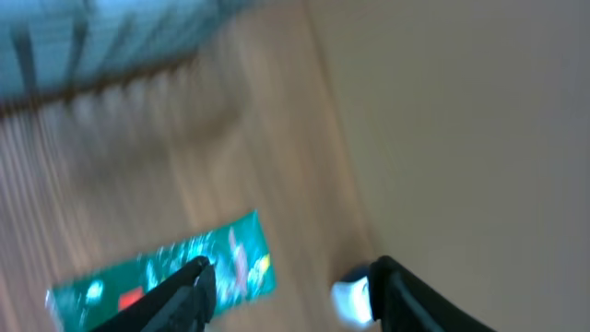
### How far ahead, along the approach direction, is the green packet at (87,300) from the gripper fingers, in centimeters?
The green packet at (87,300) is 18.6 centimeters ahead.

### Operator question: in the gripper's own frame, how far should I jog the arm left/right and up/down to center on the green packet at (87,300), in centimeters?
You'd move 25.9 centimeters left and 23.8 centimeters down.

